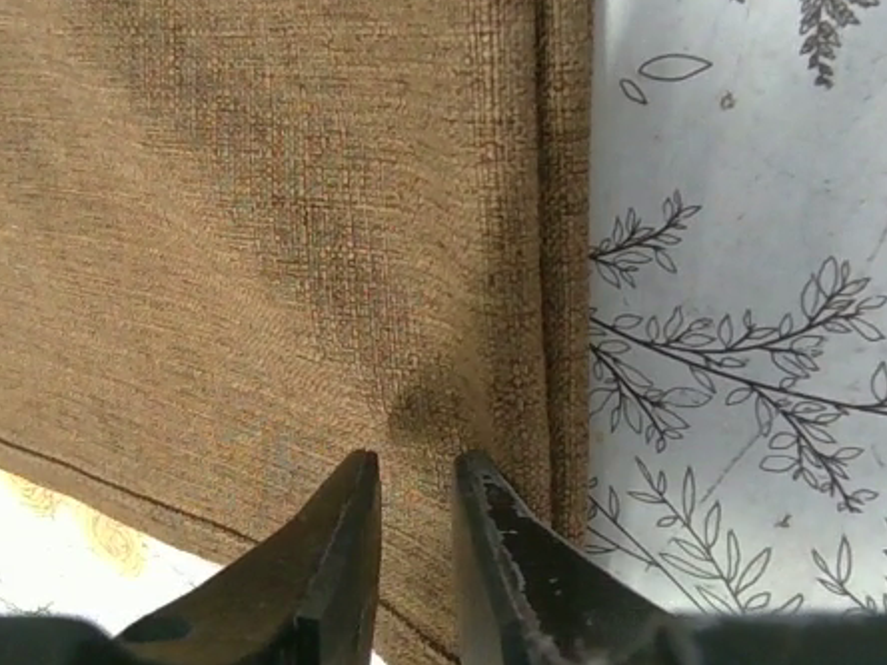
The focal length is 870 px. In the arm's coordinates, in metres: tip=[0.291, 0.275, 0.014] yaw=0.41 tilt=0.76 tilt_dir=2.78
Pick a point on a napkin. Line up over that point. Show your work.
Napkin: pixel (164, 154)
Spot straight below the gripper: (431, 457)
Gap right in the image: about -0.061 m
Gap up in the image: about 0.048 m
Image right, in the arm's axes = (cos(yaw), sin(yaw)) = (cos(0.41), sin(0.41)) = (0.917, 0.399)
Image up, in the arm's axes = (-sin(yaw), cos(yaw)) = (-0.399, 0.917)
Move = gap right * image right + gap up * image up = -0.061 * (0.917, 0.399) + 0.048 * (-0.399, 0.917) = (-0.075, 0.020) m
New position = tip + move = (0.291, 0.275) + (-0.075, 0.020) = (0.216, 0.295) m
Distance to move = sqrt((-0.075)^2 + 0.020^2) = 0.078 m
Lined up before the move (within 0.02 m)? 0.078 >= 0.02, so no
